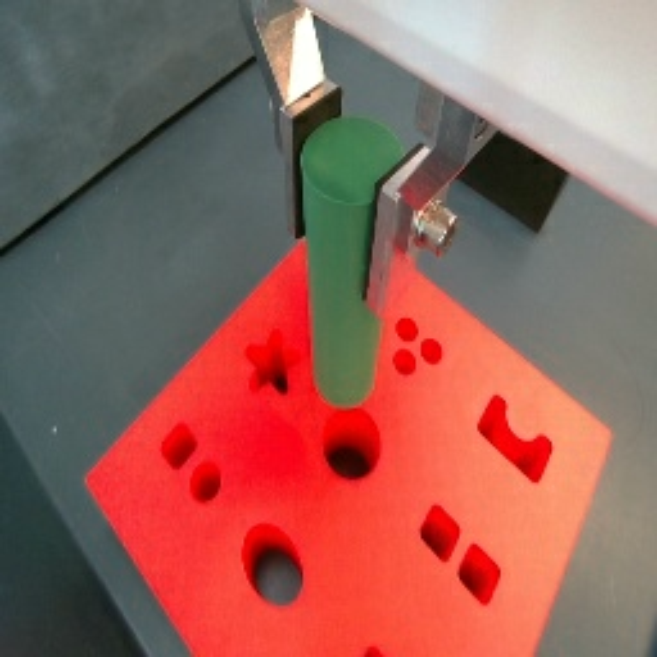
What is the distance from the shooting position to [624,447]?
0.293 meters

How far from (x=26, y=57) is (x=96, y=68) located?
0.056m

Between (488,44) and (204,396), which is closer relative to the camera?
(488,44)

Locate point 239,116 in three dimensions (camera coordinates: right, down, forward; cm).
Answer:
(-9.1, -18.2, 45.2)

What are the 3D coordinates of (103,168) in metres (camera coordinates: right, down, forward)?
(-0.220, -0.124, 0.404)

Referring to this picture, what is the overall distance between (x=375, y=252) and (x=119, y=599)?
23.9cm

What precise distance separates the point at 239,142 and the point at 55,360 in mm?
241

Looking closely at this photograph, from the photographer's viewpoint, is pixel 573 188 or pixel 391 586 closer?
pixel 391 586

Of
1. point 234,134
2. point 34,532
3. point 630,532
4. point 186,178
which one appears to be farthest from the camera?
point 234,134

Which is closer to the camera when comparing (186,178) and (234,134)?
(186,178)

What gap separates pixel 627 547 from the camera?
264 mm

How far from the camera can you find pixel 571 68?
6.1 cm

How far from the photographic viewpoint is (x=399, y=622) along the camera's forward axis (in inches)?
7.94

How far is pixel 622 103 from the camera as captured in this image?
2.31 inches

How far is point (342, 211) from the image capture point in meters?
0.117

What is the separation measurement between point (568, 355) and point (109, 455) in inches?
13.48

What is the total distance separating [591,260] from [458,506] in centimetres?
25.8

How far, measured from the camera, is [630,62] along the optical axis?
0.188ft

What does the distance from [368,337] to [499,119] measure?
0.094 m

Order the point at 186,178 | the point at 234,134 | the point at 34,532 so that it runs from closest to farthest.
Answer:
the point at 34,532, the point at 186,178, the point at 234,134

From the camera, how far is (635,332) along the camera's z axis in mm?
337

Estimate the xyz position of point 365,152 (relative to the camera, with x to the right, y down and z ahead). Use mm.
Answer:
(14, -42, 125)

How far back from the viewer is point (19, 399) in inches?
12.00
